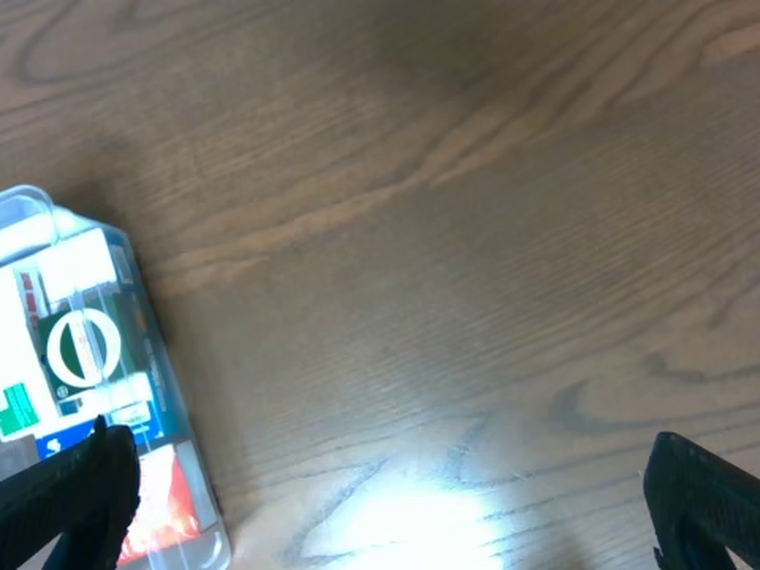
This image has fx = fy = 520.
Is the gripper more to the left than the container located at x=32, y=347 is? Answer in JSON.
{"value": false}
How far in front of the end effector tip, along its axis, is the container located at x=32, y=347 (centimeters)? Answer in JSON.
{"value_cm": 24.8}
